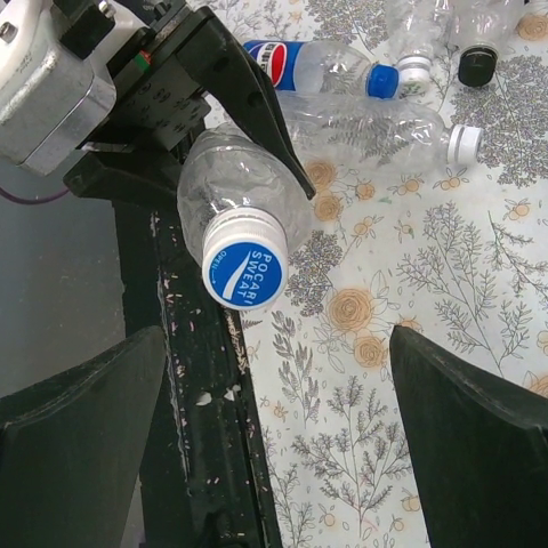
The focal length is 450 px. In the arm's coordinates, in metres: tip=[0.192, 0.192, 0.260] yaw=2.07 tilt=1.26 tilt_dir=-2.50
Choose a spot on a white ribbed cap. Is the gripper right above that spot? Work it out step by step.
White ribbed cap: at (243, 248)
Spot straight below the gripper: (401, 400)
Gap right in the picture ~ -0.005 m
Gap up in the picture ~ 0.027 m
Picture right, in the arm's axes = (cos(yaw), sin(yaw)) = (cos(2.07), sin(2.07)) = (-0.479, 0.878)
Picture up, in the arm's axes = (-sin(yaw), cos(yaw)) = (-0.878, -0.479)
Move = gap right * picture right + gap up * picture up = -0.005 * (-0.479, 0.878) + 0.027 * (-0.878, -0.479) = (-0.021, -0.017) m
New position = tip + move = (0.192, 0.192) + (-0.021, -0.017) = (0.171, 0.175) m
Length of the move = sqrt((-0.021)**2 + (-0.017)**2) = 0.027 m
Lined up (within 0.02 m)? 0.027 >= 0.02, so no
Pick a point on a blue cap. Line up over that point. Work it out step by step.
Blue cap: at (384, 79)
Spot straight below the gripper: (401, 400)
Gap right in the picture ~ 0.018 m (as if seen from straight overhead; perspective puts the point's pixel left of the landing spot)
Gap up in the picture ~ 0.279 m
Picture right, in the arm's axes = (cos(yaw), sin(yaw)) = (cos(2.07), sin(2.07)) = (-0.479, 0.878)
Picture up, in the arm's axes = (-sin(yaw), cos(yaw)) = (-0.878, -0.479)
Move = gap right * picture right + gap up * picture up = 0.018 * (-0.479, 0.878) + 0.279 * (-0.878, -0.479) = (-0.254, -0.118) m
New position = tip + move = (0.192, 0.192) + (-0.254, -0.118) = (-0.062, 0.074) m
Length of the move = sqrt((-0.254)**2 + (-0.118)**2) = 0.280 m
Already lined up (within 0.02 m)? 0.280 >= 0.02, so no
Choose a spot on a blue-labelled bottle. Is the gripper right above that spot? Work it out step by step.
Blue-labelled bottle: at (243, 206)
Spot straight below the gripper: (401, 400)
Gap right in the picture ~ -0.015 m
Gap up in the picture ~ 0.052 m
Picture right, in the arm's axes = (cos(yaw), sin(yaw)) = (cos(2.07), sin(2.07)) = (-0.479, 0.878)
Picture up, in the arm's axes = (-sin(yaw), cos(yaw)) = (-0.878, -0.479)
Move = gap right * picture right + gap up * picture up = -0.015 * (-0.479, 0.878) + 0.052 * (-0.878, -0.479) = (-0.038, -0.038) m
New position = tip + move = (0.192, 0.192) + (-0.038, -0.038) = (0.154, 0.154) m
Length of the move = sqrt((-0.038)**2 + (-0.038)**2) = 0.054 m
Lined up (within 0.02 m)? 0.054 >= 0.02, so no
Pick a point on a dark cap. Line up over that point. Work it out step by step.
Dark cap: at (477, 65)
Spot straight below the gripper: (401, 400)
Gap right in the picture ~ 0.096 m
Gap up in the picture ~ 0.271 m
Picture right, in the arm's axes = (cos(yaw), sin(yaw)) = (cos(2.07), sin(2.07)) = (-0.479, 0.878)
Picture up, in the arm's axes = (-sin(yaw), cos(yaw)) = (-0.878, -0.479)
Move = gap right * picture right + gap up * picture up = 0.096 * (-0.479, 0.878) + 0.271 * (-0.878, -0.479) = (-0.284, -0.046) m
New position = tip + move = (0.192, 0.192) + (-0.284, -0.046) = (-0.092, 0.146) m
Length of the move = sqrt((-0.284)**2 + (-0.046)**2) = 0.288 m
Already lined up (within 0.02 m)? 0.288 >= 0.02, so no
